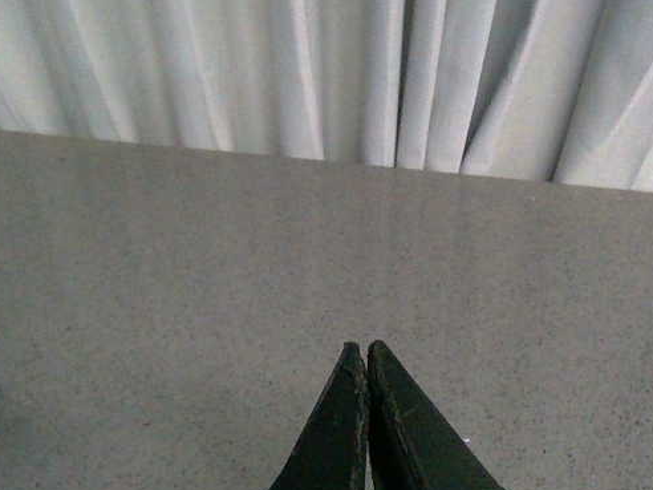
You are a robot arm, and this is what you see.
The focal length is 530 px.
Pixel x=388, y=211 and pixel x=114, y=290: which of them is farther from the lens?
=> pixel x=388, y=211
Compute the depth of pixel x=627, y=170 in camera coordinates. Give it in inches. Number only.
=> 21.6
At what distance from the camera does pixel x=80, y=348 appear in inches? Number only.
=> 15.2
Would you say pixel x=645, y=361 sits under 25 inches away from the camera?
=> yes
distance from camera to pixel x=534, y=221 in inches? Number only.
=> 20.7
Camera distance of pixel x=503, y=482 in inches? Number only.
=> 11.7
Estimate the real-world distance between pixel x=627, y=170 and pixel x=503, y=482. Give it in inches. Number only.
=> 15.4
